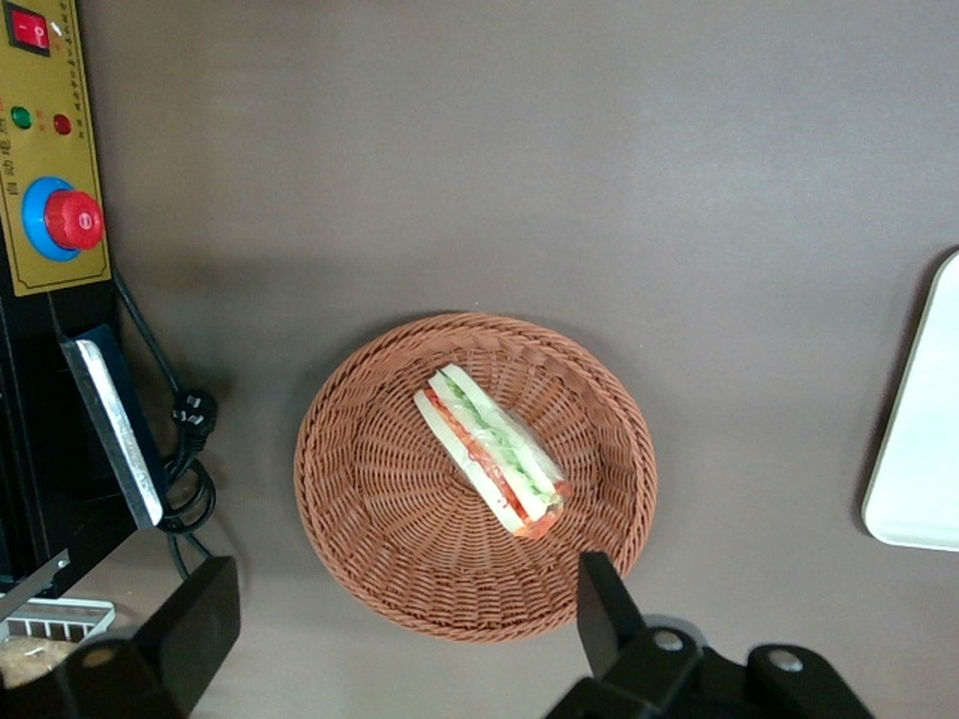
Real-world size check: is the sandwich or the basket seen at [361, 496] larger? The basket.
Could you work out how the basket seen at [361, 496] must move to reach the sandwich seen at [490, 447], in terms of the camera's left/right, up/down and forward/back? Right by 115 mm, then up by 59 mm, then back by 108 mm.
